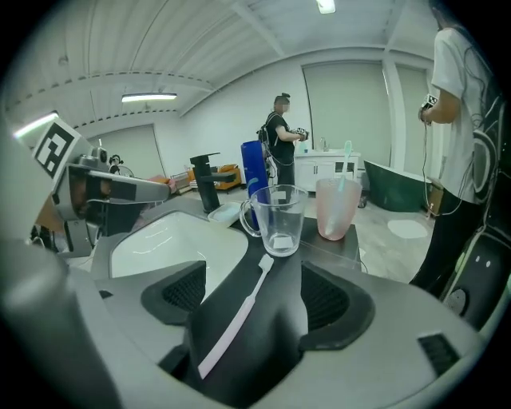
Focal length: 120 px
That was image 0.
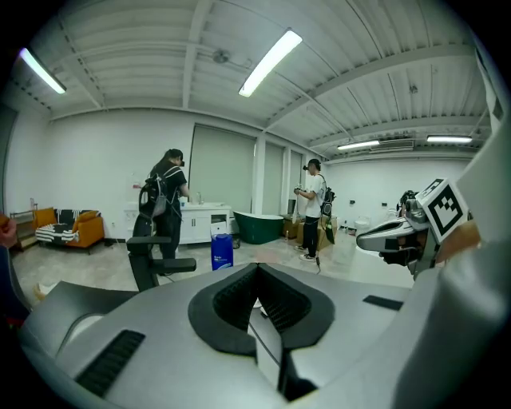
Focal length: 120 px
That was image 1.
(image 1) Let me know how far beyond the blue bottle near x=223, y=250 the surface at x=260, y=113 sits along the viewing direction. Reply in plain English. It's 2.12 m farther away.
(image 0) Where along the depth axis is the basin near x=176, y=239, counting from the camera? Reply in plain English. The depth is 0.35 m.
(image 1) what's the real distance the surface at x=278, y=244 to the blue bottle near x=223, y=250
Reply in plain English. It comes to 2.41 m.
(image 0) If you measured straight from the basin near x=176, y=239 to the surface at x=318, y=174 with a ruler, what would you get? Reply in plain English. Best guess: 2.00 m.
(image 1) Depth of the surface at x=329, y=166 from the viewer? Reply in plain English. The depth is 4.39 m.
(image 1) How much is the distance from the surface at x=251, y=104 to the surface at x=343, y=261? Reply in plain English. Somewhere around 3.52 m.
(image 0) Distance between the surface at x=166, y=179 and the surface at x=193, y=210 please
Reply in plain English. It's about 3.74 m.
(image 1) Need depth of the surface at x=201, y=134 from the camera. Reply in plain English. The depth is 2.36 m.
